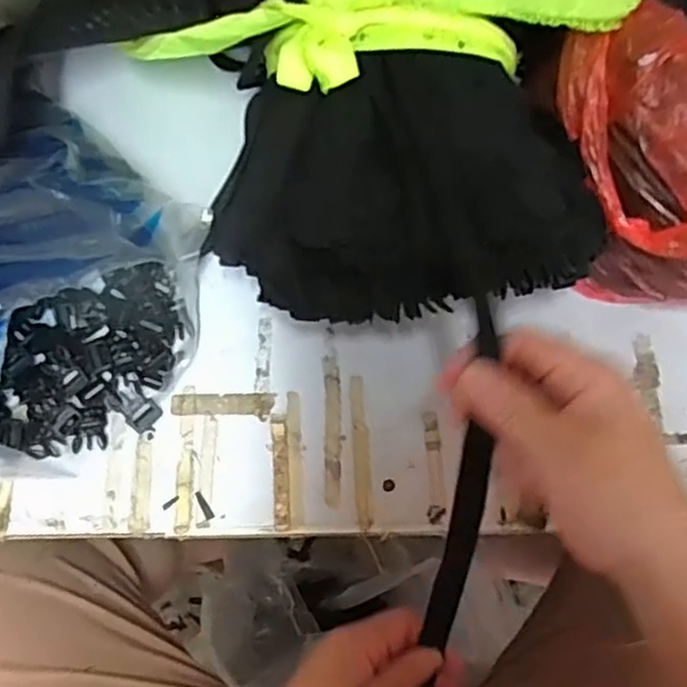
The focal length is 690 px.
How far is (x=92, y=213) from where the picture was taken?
422 millimetres

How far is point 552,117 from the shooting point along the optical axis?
0.427 meters

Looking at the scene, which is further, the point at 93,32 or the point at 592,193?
the point at 93,32

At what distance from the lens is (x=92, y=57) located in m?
0.538

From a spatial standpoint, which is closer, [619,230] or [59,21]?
[619,230]

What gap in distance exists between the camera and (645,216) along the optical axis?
40.9 centimetres

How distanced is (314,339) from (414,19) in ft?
0.648

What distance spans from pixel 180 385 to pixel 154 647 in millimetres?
215

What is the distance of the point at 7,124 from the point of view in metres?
0.414

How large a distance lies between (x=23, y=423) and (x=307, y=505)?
192 mm

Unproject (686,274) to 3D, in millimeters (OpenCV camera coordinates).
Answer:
(202, -39, 421)

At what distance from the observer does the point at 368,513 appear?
0.428m

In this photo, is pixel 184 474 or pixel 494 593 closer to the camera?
pixel 184 474

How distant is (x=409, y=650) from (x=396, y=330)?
0.670ft

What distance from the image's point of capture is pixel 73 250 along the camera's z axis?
39.6cm

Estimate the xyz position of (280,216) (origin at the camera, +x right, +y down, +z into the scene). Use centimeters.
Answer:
(-3.7, -7.1, 40.1)

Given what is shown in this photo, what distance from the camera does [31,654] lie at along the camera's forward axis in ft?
1.527

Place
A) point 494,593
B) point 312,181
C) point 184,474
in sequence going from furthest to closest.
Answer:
point 494,593, point 184,474, point 312,181

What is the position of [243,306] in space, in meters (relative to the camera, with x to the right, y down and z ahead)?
(-0.070, -0.025, 0.480)

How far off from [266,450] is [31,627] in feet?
0.734

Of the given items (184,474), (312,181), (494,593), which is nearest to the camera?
(312,181)

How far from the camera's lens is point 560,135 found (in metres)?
0.418

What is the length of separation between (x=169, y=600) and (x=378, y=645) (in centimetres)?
83.5
